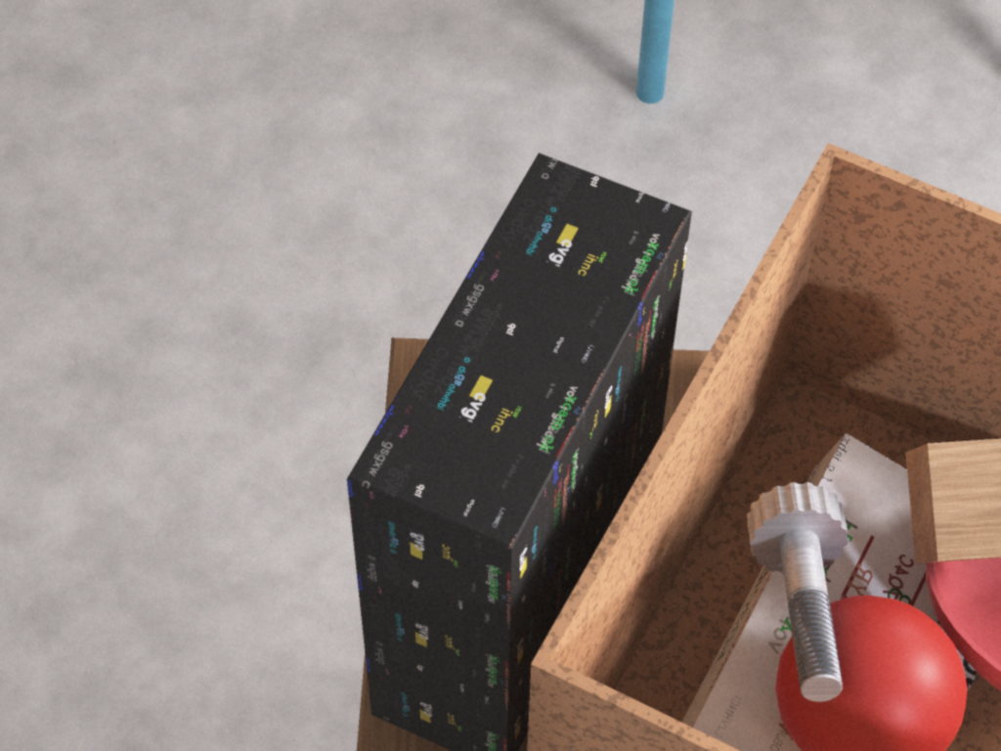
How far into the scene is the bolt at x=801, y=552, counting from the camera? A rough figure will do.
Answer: 85 centimeters
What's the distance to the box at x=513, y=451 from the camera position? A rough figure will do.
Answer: 78 centimeters
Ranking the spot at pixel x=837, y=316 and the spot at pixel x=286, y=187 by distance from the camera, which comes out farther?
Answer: the spot at pixel x=286, y=187
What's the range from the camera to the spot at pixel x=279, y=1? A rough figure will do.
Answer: 224 centimeters
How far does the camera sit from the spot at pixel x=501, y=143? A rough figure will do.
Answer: 215 centimeters
